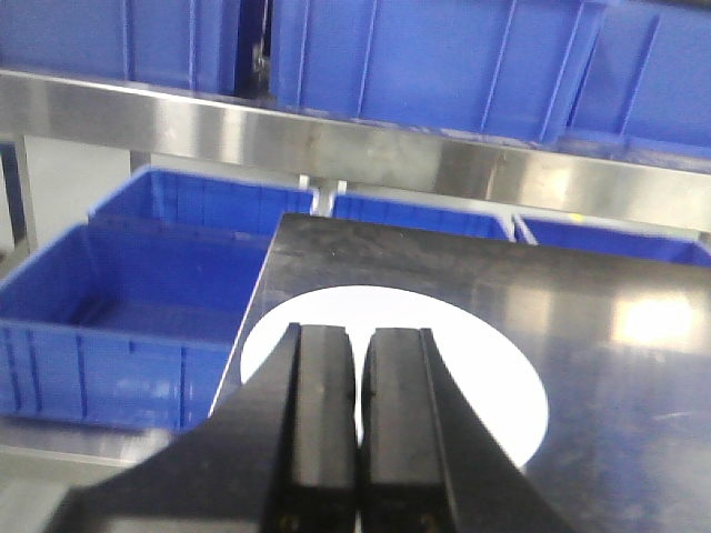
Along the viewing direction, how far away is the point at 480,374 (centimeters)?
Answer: Approx. 37.7 centimeters.
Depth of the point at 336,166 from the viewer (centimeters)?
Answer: Approx. 55.0 centimeters.
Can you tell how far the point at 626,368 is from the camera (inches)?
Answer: Approx. 16.1 inches.
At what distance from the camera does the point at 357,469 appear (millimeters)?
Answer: Approx. 84 millimeters.
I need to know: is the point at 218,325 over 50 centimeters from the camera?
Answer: Yes.
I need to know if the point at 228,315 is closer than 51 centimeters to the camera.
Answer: No.
